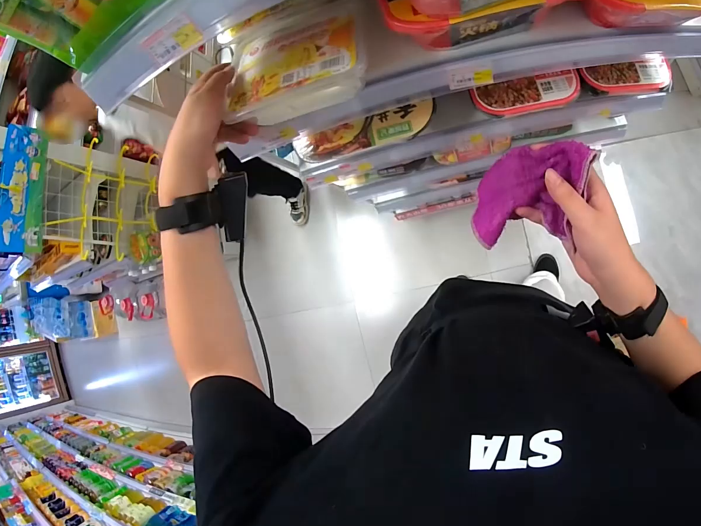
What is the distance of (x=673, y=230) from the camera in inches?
38.81

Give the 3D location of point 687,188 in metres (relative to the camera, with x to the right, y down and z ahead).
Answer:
(1.337, -0.282, 0.945)

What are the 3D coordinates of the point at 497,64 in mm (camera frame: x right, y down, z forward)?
(156, -219, 329)

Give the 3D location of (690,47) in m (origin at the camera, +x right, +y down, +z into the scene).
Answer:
(0.426, -0.276, 0.238)

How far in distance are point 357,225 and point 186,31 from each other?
1431 mm

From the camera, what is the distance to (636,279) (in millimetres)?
261

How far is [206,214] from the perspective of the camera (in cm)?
35.1

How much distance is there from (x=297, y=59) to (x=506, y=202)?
0.26 m

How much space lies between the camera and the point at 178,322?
13.66 inches

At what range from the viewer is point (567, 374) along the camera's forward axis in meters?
0.24

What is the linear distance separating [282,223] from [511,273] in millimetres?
978

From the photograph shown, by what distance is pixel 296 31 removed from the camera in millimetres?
341

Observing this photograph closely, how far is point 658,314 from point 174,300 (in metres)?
0.49

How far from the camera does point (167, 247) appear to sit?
1.105 feet

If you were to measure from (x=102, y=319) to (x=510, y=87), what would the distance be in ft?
8.39

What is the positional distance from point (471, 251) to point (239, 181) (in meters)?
1.10

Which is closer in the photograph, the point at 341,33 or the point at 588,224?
the point at 588,224

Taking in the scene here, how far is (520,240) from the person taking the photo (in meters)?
1.21

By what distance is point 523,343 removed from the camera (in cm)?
28.8
